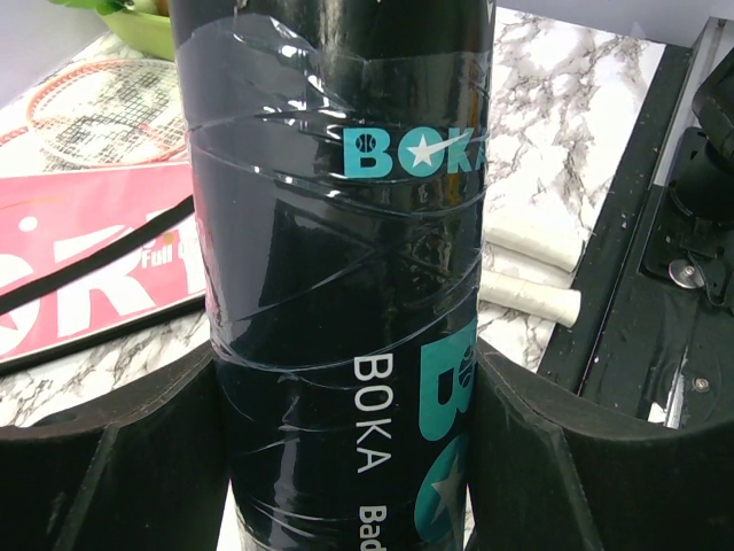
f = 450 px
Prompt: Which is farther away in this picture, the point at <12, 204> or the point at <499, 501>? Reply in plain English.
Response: My answer is the point at <12, 204>.

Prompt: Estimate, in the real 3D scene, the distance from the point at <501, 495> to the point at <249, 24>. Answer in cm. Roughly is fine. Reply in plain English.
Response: Around 10 cm, point to point.

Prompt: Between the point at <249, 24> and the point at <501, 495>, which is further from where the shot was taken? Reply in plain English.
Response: I think the point at <501, 495>.

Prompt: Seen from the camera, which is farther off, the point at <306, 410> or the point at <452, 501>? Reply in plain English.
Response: My answer is the point at <452, 501>.

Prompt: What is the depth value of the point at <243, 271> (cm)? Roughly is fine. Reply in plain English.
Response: The depth is 8 cm.

